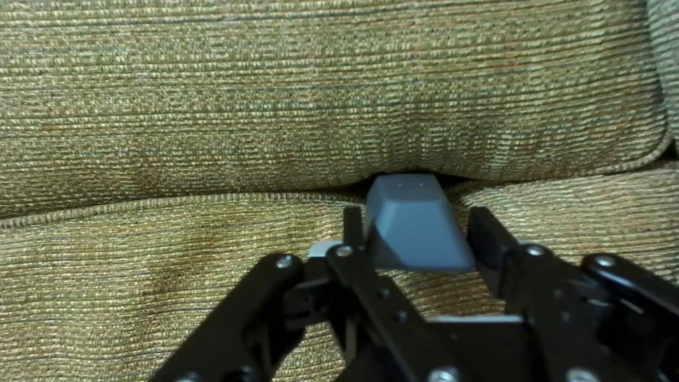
- If I'm looking through this camera, how far away is the cushions at pixel x=275, y=106? [millimeters] Leave out the unit.
= 193
- Is the point at x=409, y=20 out past 80 millimetres from the camera?
= yes
- What's the distance between the cushions at pixel x=275, y=106 and the point at x=541, y=49? [millimeters] Leave out the unit.
= 130
- Checking: how far is the point at x=2, y=297 from my camera right now? [millimeters] Leave out the unit.
= 201
- The point at x=2, y=297 and the point at x=391, y=206: distance? [millimeters] Leave out the unit.
= 206
- Say the depth of the point at x=606, y=296. [millimeters] Leave out the unit.
= 112
